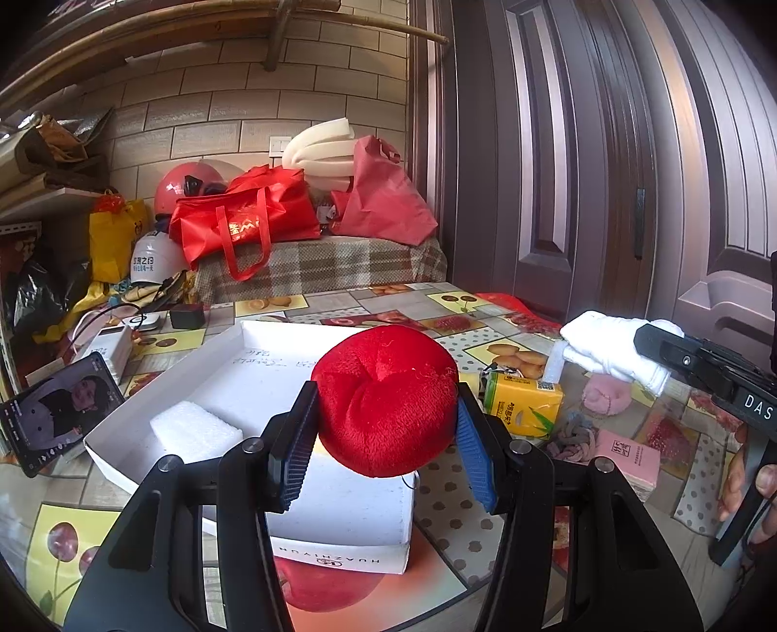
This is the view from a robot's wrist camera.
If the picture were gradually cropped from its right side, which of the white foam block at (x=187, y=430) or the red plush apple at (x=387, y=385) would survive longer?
the white foam block
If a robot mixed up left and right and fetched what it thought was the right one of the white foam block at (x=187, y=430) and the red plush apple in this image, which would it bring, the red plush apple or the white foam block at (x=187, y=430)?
the white foam block
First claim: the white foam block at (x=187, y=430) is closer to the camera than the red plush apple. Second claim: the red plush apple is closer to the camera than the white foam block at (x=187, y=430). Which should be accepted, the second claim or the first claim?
the second claim
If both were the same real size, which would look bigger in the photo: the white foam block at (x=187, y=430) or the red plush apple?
the red plush apple
